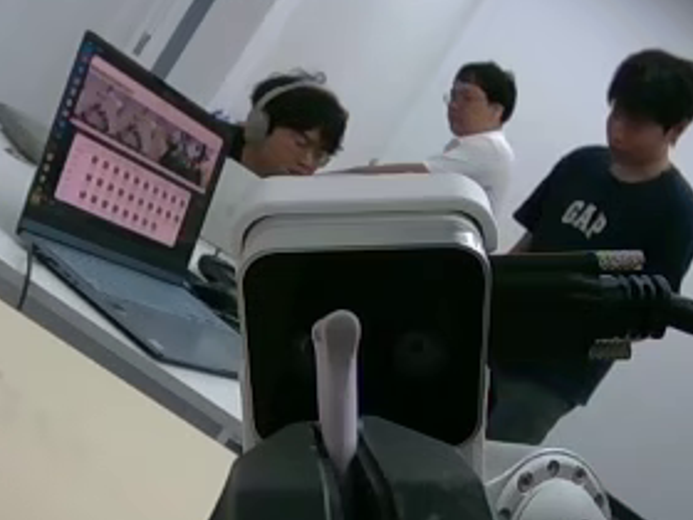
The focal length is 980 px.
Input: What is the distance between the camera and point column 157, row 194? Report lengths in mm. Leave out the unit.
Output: 1369
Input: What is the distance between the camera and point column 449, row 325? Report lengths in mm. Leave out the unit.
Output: 162
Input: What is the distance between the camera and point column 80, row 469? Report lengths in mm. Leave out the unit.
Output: 497
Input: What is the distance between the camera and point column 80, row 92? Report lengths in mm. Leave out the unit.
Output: 1198
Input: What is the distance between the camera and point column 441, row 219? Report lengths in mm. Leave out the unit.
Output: 163
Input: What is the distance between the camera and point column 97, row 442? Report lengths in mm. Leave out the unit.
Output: 549
